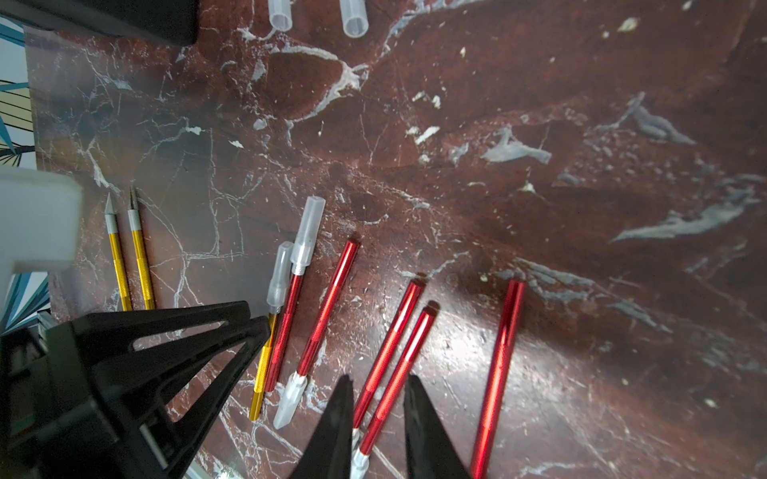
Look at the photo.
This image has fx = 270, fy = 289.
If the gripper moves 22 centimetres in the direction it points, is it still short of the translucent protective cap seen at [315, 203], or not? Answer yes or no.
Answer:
no
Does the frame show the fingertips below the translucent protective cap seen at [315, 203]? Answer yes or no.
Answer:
Yes.
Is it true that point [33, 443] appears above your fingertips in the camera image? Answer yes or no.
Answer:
No.
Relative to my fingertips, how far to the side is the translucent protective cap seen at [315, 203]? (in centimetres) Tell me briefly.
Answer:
About 3.8 centimetres left.
